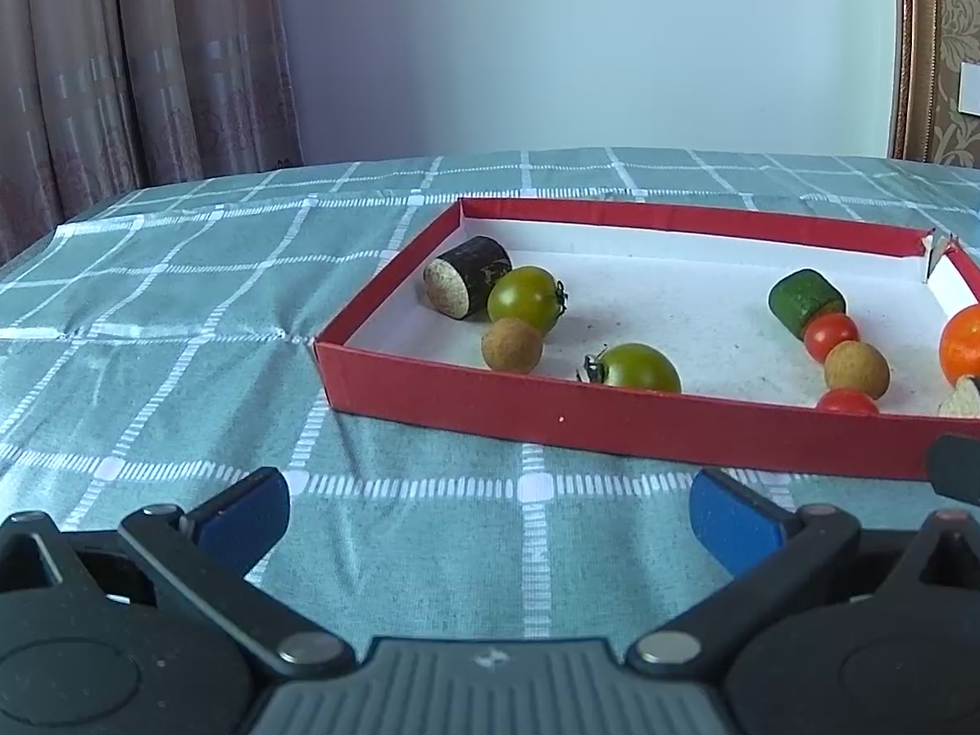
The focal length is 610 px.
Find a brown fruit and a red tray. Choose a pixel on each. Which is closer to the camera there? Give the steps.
Brown fruit: at (510, 343), depth ≈ 25.5 cm
Red tray: at (678, 281), depth ≈ 33.8 cm
Depths: 25.5 < 33.8
Answer: brown fruit
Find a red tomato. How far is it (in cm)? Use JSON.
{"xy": [828, 328], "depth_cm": 24.9}
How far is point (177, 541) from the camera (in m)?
0.082
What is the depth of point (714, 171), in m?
0.552
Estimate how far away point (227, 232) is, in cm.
46.3
